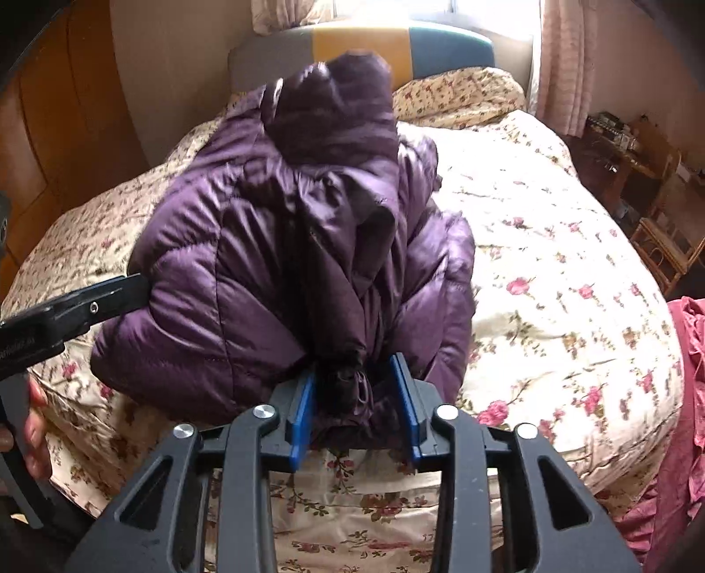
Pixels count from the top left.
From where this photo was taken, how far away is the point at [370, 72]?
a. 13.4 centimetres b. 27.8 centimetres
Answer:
a.
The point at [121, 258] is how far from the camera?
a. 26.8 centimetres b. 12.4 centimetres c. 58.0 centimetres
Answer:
a.
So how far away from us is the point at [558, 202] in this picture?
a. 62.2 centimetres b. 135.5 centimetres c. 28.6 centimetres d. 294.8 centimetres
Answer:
c.
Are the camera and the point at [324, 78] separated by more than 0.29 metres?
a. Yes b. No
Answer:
b.
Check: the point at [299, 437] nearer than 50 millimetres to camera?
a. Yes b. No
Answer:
b.
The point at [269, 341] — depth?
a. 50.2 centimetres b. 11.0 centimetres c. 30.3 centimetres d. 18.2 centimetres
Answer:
b.
